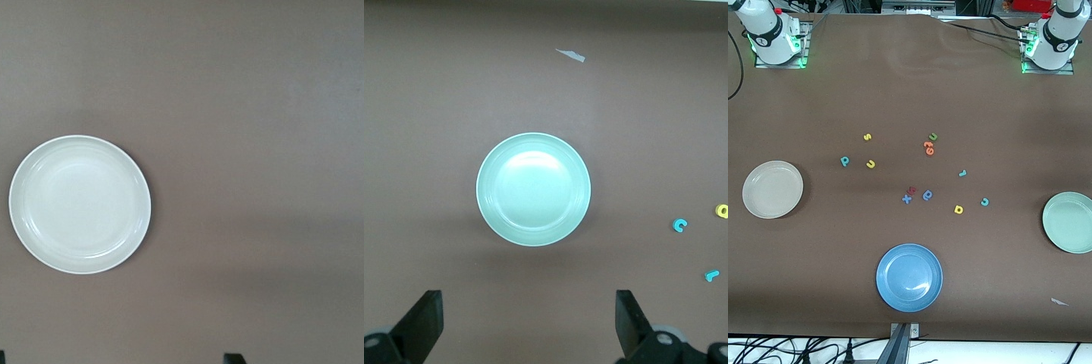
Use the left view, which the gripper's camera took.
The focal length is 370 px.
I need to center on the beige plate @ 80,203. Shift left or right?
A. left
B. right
A. left

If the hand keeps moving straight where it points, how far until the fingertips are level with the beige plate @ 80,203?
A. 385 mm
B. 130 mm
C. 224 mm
A. 385 mm

